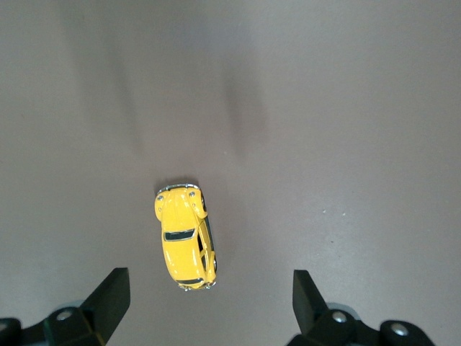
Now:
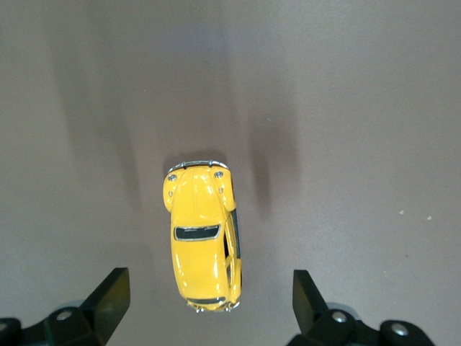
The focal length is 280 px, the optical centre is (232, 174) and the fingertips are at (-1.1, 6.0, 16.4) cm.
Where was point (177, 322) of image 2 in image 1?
[172, 299]
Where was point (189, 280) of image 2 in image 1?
[178, 269]
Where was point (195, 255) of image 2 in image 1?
[179, 250]
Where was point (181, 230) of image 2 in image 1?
[168, 234]
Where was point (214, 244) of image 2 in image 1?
[191, 242]
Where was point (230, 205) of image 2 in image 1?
[202, 214]
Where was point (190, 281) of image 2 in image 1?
[179, 269]
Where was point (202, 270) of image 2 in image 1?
[185, 261]
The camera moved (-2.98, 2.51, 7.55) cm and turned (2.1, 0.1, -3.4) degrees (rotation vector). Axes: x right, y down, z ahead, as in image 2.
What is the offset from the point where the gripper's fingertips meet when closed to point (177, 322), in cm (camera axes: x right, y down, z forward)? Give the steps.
In image 1: (172, 299)
Lens distortion: small
Without the rotation = (172, 299) rotated by (-2.1, -0.1, 3.4) degrees = (163, 308)
Disparity in x = 163 - 177 = -14 px
Pixels from centre = 163 - 232 = -69 px
Depth = (focal length * move right - pixels from centre * move ahead) / disparity = (280 * (-2.98) - (-69) * 7.55) / (-14) = (-834.4 - (-520.95)) / (-14) = -313.45 / (-14) = 22.4 cm
Right of the camera: about -4.4 cm
Down from the camera: about 12.0 cm
Offset = (right, down, depth) - fingertips = (-4.4, 12.0, 22.4) - (-1.1, 6.0, 16.4) = (-3.3, 6.0, 6.0) cm
If I closed now, would that point be between the fingertips? no
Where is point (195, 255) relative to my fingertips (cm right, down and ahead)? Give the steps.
In image 1: (179, 250)
Lens distortion: small
Without the rotation = (179, 250) rotated by (-2.1, -0.1, 3.4) degrees = (173, 258)
Disparity in x = 173 - 195 = -22 px
Pixels from centre = 173 - 232 = -59 px
Depth = (focal length * move right - pixels from centre * move ahead) / disparity = (280 * (-2.98) - (-59) * 7.55) / (-22) = (-834.4 - (-445.45)) / (-22) = -388.95 / (-22) = 17.7 cm
Right of the camera = (x - centre x) * depth / focal length = (195 - 232) * 17.7 / 280 = -2.3 cm
Down from the camera = (y - centre y) * depth / focal length = (255 - 174) * 17.7 / 280 = 5.1 cm
Offset = (right, down, depth) - fingertips = (-2.3, 5.1, 17.7) - (-1.1, 6.0, 16.4) = (-1.2, -0.9, 1.3) cm
If I closed now, would that point be between the fingertips? maybe
